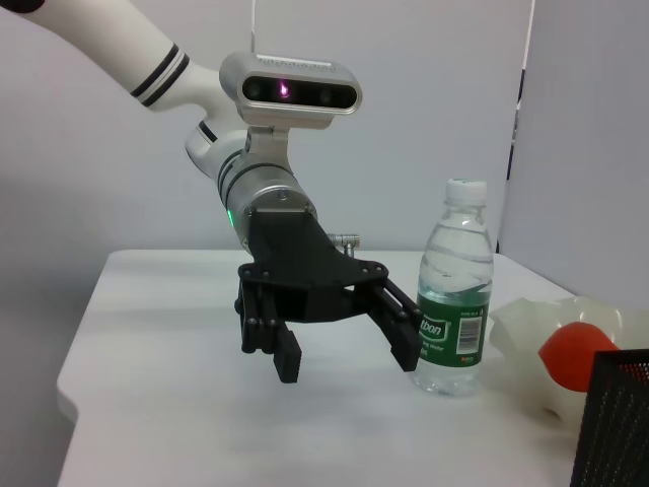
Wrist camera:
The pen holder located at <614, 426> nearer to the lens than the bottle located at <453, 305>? Yes.
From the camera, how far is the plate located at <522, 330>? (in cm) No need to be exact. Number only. 57
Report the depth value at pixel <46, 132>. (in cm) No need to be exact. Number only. 83
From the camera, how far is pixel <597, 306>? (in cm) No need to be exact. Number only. 61
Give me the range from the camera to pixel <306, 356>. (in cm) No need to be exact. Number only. 58
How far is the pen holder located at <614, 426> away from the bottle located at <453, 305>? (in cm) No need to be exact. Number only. 18
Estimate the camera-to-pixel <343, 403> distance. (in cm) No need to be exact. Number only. 50
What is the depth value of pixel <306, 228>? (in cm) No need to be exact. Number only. 42
